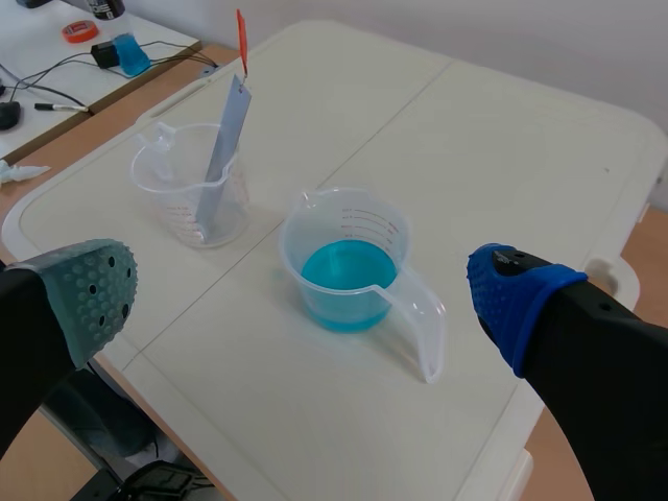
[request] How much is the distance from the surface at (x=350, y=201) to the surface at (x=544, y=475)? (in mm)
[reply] 265
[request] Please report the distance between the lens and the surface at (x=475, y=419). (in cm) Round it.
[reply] 29
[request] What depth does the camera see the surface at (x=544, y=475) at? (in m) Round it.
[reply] 0.32
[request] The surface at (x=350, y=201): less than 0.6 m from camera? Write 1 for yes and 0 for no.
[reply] 1
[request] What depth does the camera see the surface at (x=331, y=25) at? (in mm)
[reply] 636
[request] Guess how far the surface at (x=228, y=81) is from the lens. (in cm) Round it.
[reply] 56
